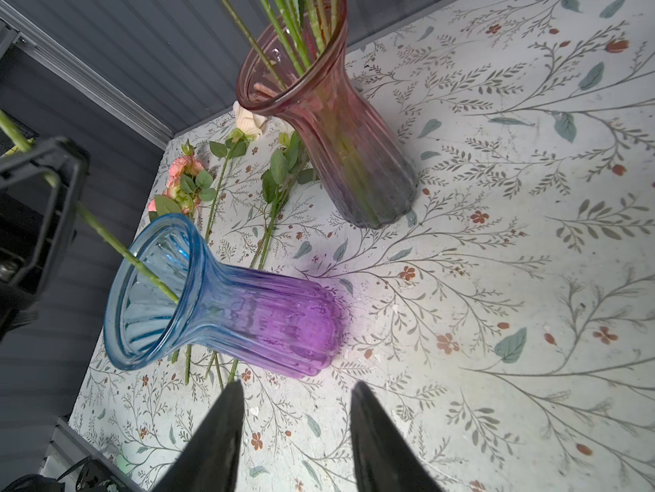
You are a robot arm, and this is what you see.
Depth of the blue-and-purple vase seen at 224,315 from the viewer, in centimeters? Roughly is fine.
20 cm
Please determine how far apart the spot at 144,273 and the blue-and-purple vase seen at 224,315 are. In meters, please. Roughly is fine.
0.07 m
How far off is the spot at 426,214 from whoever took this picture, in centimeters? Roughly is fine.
34 cm
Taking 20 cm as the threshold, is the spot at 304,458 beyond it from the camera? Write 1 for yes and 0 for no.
1
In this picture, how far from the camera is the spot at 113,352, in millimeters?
174 mm
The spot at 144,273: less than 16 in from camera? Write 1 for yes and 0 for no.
1
